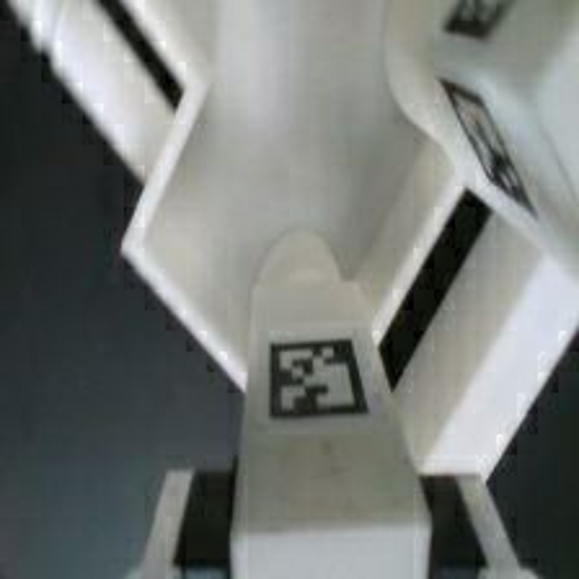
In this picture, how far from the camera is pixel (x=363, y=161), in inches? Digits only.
5.7

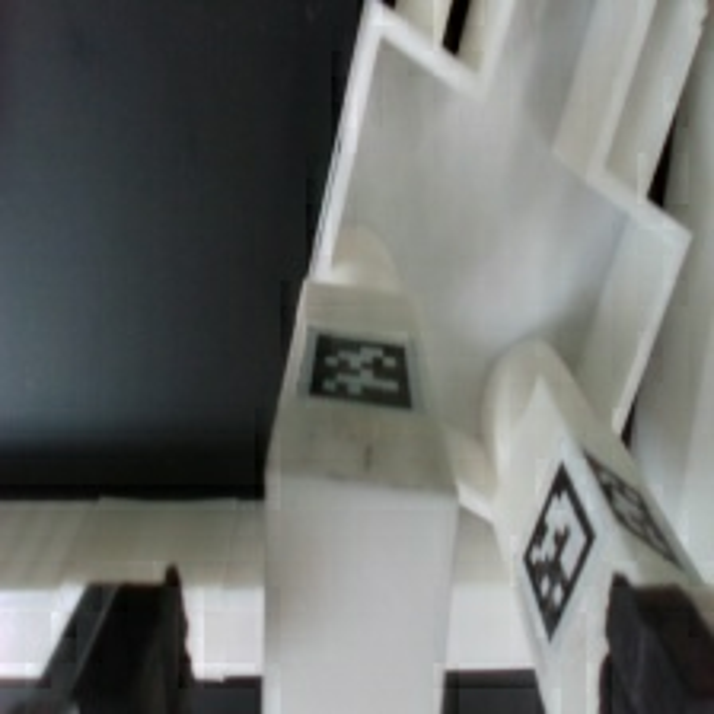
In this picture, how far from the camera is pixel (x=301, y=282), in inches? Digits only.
6.7

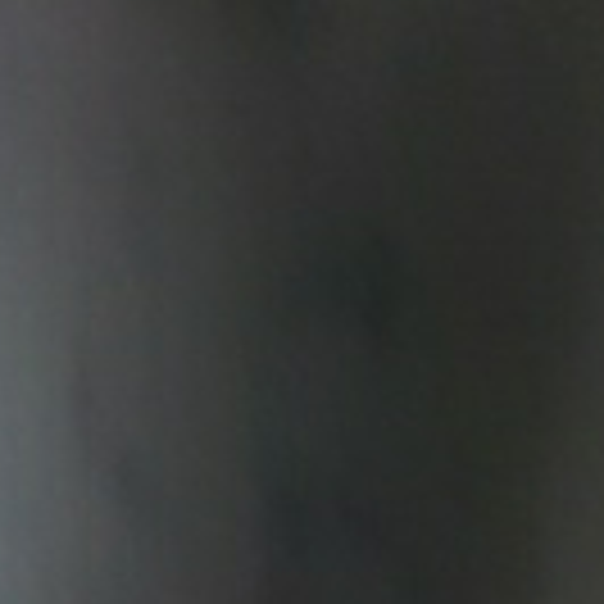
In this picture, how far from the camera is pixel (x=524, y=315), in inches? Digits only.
5.4

